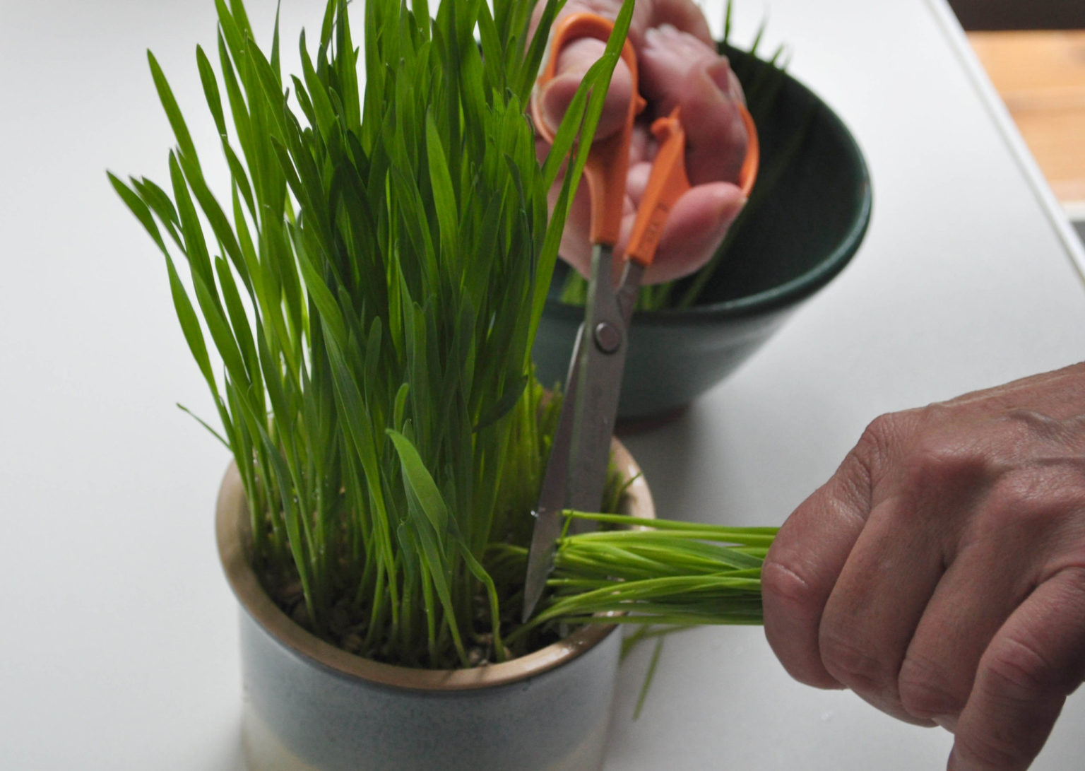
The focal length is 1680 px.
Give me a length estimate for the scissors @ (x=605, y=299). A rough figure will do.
Roughly 20 cm
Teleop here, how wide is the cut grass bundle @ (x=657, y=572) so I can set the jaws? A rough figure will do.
Roughly 3 cm
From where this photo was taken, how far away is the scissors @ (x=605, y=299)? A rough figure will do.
Roughly 59 cm
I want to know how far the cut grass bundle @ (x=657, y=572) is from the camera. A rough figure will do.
Roughly 53 cm
